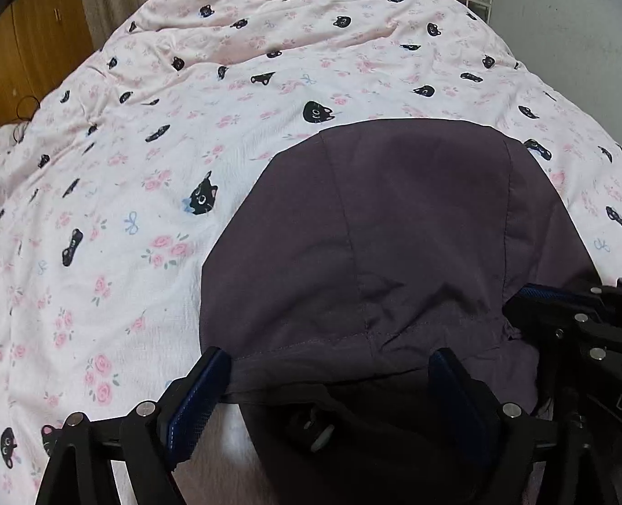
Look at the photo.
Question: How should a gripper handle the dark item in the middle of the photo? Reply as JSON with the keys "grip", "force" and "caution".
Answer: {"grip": "pinch a fold or an edge of the fabric", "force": "gentle but firm enough that it doesn't slip", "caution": "avoid catching the material underneath"}

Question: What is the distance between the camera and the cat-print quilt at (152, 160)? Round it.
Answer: ~21 cm

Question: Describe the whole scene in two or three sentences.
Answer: A dark purplish-grey piece of fabric with visible seams lies on white bedding printed with black cats and pink flowers. Black gripper parts with metal screws and blue pads reach in from the bottom and right. A brown wooden surface shows at the top left, and a plain pale wall at the top right.

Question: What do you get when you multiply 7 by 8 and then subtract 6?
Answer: Multiplying 7 by 8 gives 56, and subtracting 6 leaves 50.

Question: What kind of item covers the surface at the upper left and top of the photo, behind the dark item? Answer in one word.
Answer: Bedding

